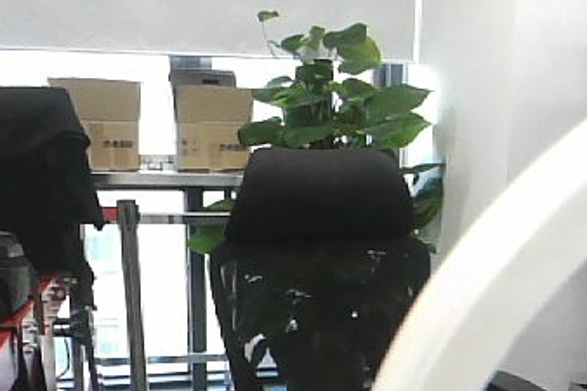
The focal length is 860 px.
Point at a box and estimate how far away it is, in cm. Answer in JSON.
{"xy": [211, 112], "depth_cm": 278.3}
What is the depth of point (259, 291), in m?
1.695
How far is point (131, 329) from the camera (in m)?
2.778
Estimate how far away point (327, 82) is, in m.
2.836
